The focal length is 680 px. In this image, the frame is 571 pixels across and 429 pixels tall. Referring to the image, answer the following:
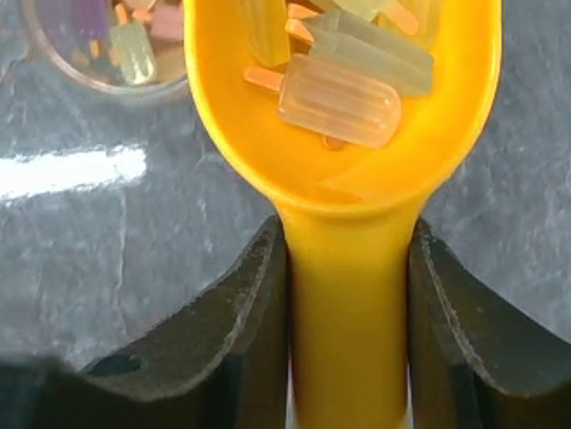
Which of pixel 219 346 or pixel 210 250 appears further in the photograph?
pixel 210 250

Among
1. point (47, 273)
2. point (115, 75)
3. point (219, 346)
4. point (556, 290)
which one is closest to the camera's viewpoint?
point (219, 346)

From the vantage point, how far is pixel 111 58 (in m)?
0.326

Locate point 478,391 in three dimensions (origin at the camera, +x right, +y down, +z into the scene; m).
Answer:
(0.018, 0.017, 0.064)

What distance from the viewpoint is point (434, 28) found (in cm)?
13.2

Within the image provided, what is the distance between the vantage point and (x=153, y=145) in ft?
1.120

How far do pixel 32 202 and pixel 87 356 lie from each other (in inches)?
3.33

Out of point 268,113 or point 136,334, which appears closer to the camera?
point 268,113

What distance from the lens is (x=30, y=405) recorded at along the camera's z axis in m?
0.036

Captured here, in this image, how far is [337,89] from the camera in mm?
134

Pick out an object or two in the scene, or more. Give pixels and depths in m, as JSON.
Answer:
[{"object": "yellow scoop", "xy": [337, 174], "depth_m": 0.127}]

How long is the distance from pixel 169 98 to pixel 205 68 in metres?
0.217

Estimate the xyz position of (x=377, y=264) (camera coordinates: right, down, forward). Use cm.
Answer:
(1.7, 0.9, 12.4)

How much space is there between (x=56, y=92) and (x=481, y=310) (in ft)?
0.922

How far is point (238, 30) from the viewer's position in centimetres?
13.1

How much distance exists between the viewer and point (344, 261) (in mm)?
124

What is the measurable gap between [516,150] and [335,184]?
0.266 meters

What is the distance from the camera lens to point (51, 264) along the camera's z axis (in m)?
0.352
